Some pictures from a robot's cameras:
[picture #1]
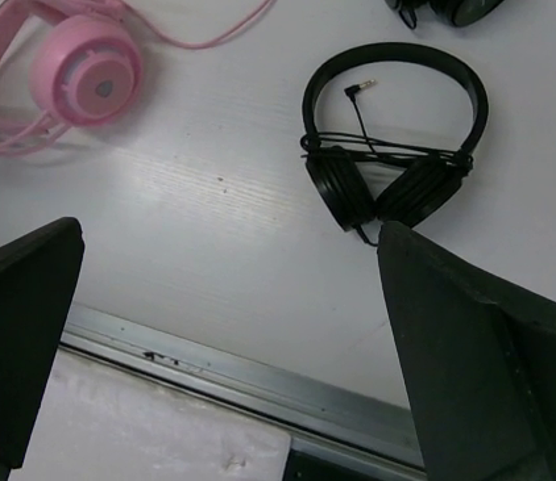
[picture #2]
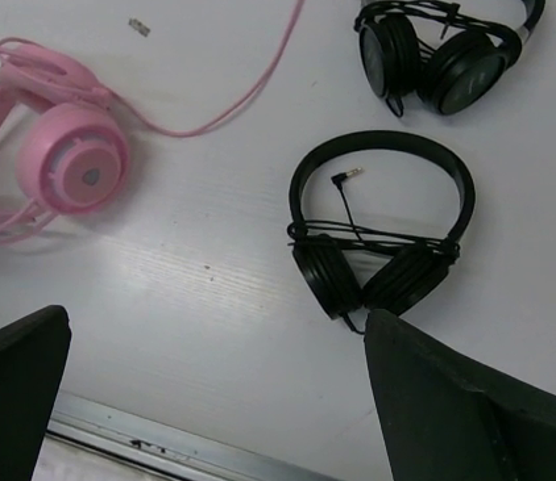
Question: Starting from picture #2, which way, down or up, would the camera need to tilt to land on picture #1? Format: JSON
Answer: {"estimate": "down"}

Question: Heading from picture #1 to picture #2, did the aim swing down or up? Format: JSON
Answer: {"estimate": "up"}

